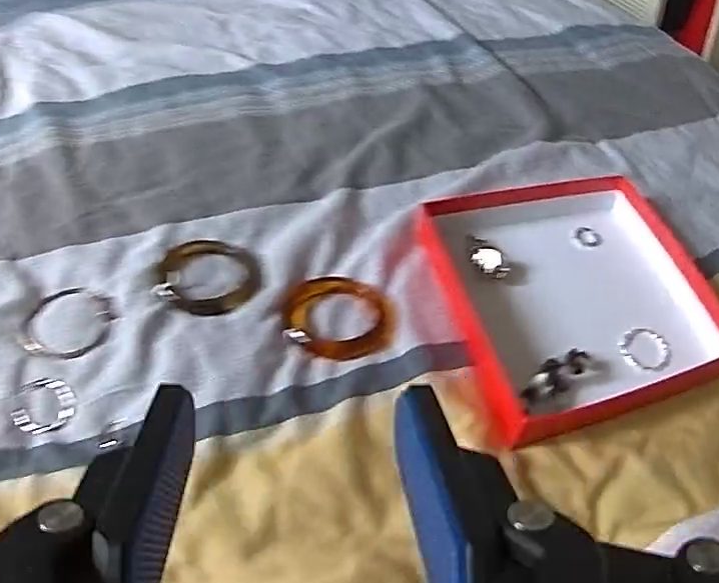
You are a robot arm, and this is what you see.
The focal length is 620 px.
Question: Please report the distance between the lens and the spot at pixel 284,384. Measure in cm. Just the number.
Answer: 40.0

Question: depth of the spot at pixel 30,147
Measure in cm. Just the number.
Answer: 56.2

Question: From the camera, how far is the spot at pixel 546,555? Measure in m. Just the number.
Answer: 0.074

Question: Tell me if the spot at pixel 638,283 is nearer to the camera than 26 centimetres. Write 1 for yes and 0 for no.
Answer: 0

